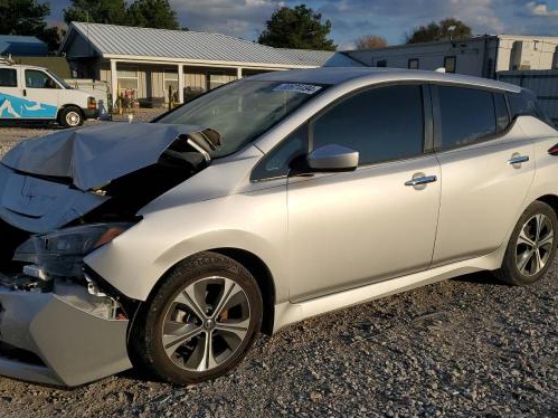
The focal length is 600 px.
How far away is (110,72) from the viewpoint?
3407 centimetres

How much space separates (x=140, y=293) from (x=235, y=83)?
238cm

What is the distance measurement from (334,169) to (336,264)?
0.60 metres

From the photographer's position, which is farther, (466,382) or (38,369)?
(466,382)

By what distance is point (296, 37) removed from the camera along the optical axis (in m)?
57.3

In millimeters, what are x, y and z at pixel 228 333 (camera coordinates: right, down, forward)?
(-279, 691, 3275)

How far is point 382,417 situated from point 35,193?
2287mm

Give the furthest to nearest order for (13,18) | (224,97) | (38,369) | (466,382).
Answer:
(13,18), (224,97), (466,382), (38,369)

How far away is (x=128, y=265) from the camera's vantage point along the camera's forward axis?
9.32 feet

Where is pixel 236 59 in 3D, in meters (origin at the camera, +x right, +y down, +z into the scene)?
(-2.48, -8.67, 34.98)

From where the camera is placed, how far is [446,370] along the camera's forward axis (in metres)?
3.50

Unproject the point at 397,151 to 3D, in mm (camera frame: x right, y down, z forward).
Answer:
(784, -380, 3993)

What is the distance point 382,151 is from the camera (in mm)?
3925

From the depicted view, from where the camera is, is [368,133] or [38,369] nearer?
[38,369]

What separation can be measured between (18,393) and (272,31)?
59.0 meters

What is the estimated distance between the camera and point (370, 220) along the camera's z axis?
372 cm

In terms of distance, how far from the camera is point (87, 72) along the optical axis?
3578cm

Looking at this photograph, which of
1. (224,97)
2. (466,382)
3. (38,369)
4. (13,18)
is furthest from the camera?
(13,18)

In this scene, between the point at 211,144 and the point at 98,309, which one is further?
the point at 211,144

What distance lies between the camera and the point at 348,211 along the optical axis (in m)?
3.61

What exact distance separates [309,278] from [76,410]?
1.46m

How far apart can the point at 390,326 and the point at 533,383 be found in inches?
39.4

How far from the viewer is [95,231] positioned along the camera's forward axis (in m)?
2.89
